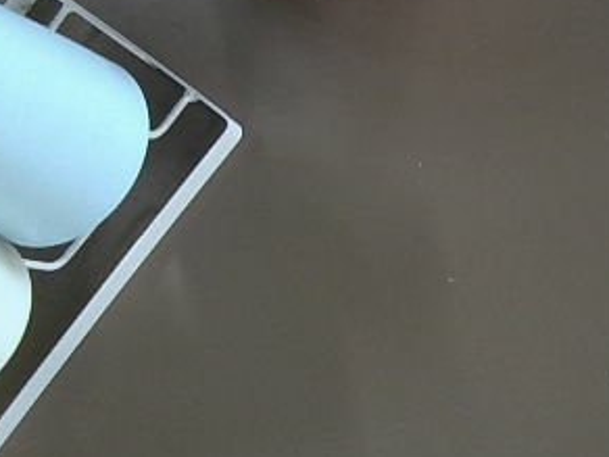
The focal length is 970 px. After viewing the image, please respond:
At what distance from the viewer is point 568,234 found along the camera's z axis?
387 mm

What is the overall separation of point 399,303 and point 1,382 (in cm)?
18.0

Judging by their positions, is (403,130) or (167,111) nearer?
(403,130)

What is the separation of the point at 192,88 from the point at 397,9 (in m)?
0.097

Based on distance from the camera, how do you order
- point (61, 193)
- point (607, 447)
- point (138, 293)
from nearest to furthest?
point (61, 193) < point (607, 447) < point (138, 293)

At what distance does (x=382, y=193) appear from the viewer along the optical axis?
41.4 centimetres

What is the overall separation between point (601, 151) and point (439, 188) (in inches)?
2.74

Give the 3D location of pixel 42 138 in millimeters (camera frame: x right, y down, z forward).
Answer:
(-82, -29, 322)

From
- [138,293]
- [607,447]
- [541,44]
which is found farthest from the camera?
[138,293]

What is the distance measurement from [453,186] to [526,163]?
0.032 m

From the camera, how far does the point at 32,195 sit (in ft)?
1.093

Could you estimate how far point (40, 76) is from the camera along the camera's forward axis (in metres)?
0.317

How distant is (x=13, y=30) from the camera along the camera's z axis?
0.315 meters

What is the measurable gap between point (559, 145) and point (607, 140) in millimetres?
20

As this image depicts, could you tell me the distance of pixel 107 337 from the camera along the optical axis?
440 millimetres

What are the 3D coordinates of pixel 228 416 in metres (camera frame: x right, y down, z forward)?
(-0.031, 0.079, 0.417)

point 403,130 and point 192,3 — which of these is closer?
point 403,130

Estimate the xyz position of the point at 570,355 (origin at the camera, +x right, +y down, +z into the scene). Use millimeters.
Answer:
(106, 51, 379)

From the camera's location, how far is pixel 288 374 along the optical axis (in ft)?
1.353

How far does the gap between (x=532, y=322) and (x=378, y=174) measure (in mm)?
91

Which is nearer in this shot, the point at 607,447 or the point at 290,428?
the point at 607,447

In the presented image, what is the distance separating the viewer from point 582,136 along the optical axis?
392 mm

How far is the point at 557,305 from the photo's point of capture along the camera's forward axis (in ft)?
1.259
